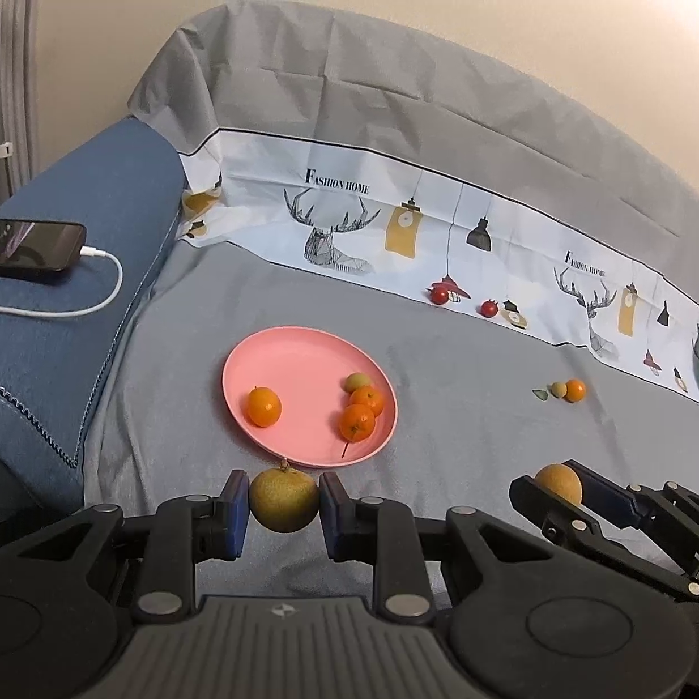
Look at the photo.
**What gripper opening do I need for the tangerine seen at 264,405? [cm] Tell me briefly.**
Looks like 4cm.

**What depth does the camera see the round pink plastic plate at? [cm] Tell me briefly.**
I'd say 51cm.

**Distance between the tangerine seen at 264,405 and the round pink plastic plate seen at 305,364 please
[cm] Tell me briefly.**
They're about 11cm apart.

**Please tell me whether the tangerine seen at 264,405 or the small yellow fruit seen at 283,497 is farther from the camera. Tell me briefly.**
The tangerine is farther.

